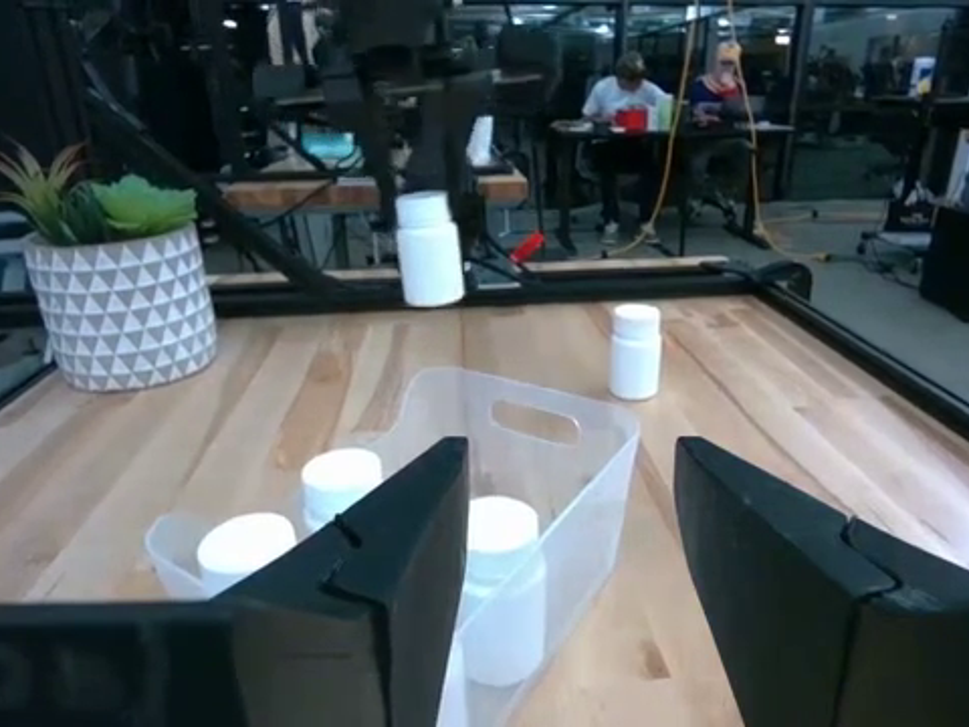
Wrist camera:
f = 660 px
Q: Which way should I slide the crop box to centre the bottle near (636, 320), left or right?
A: right
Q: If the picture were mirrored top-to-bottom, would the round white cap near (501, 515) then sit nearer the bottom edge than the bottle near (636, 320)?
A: no
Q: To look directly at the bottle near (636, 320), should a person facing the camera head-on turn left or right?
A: left
